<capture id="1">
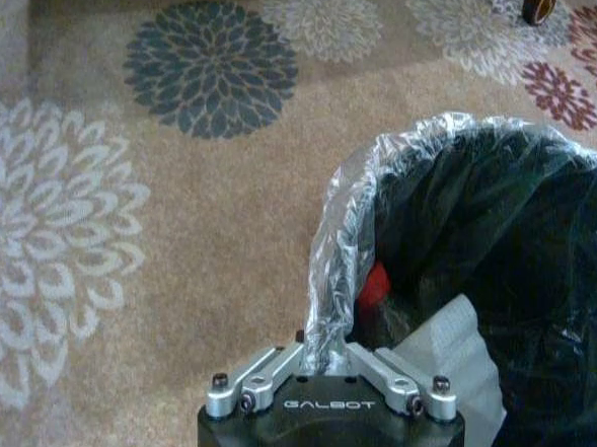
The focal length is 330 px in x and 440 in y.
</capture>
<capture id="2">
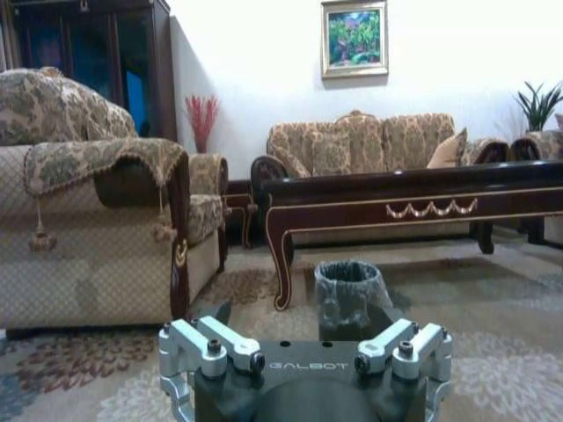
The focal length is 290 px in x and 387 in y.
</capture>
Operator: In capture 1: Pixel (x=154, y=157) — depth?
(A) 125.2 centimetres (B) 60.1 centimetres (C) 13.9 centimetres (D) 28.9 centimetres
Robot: B
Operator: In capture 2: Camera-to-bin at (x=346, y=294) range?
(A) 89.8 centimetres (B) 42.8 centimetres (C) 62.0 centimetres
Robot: A
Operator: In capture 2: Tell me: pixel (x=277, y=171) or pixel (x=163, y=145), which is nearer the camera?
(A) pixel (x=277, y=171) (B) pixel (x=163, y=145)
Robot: B
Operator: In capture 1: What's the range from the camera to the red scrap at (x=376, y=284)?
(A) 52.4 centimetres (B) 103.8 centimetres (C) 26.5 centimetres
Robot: C
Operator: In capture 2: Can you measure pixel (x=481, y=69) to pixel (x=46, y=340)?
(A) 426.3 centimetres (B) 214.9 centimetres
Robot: A
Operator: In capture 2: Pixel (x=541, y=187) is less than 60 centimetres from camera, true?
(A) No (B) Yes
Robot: A
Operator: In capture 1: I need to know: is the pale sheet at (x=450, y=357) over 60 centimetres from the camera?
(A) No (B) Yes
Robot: A
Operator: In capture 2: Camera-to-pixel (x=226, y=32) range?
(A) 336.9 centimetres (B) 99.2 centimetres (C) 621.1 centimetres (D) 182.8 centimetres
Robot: A
